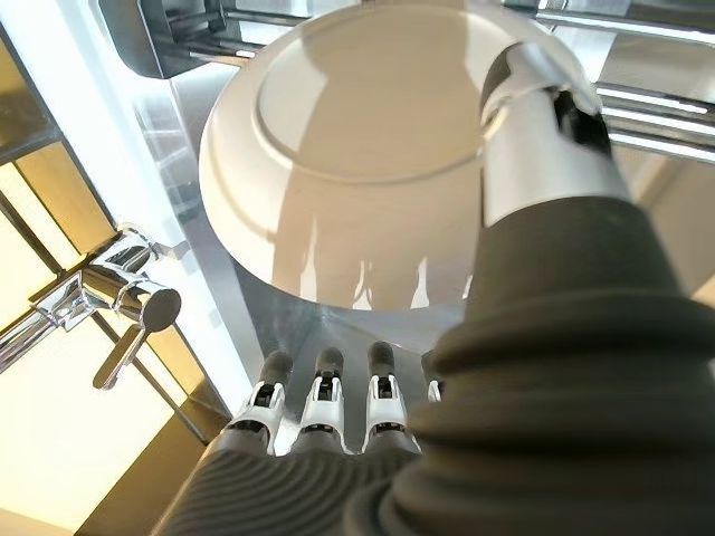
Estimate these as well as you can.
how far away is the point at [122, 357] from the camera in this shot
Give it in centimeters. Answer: 25.8 cm
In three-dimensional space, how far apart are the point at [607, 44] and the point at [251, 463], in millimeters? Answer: 255 mm
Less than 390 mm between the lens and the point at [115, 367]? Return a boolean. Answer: true
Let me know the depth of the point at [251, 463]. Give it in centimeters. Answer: 6.8 cm
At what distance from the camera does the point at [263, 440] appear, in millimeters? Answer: 83 mm
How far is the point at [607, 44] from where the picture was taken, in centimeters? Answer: 18.4 cm
